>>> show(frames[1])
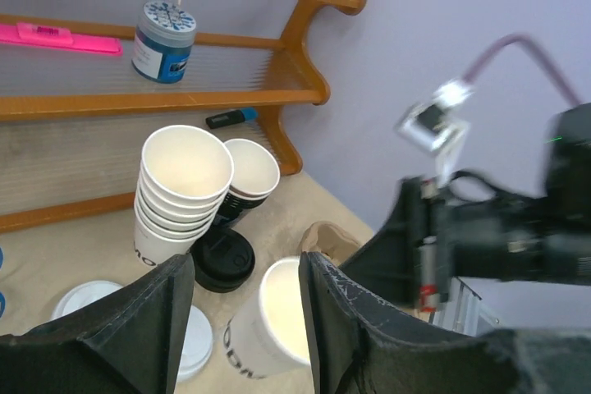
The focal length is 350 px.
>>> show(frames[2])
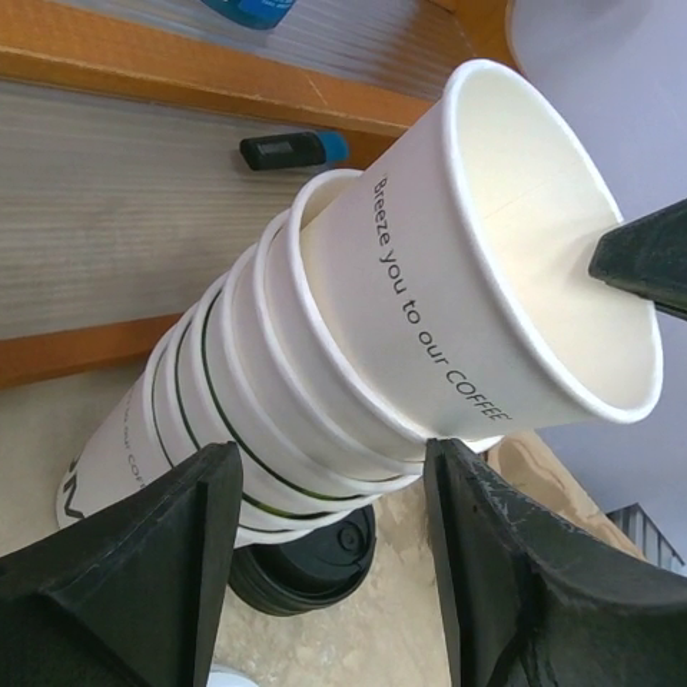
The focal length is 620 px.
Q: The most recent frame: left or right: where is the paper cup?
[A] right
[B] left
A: A
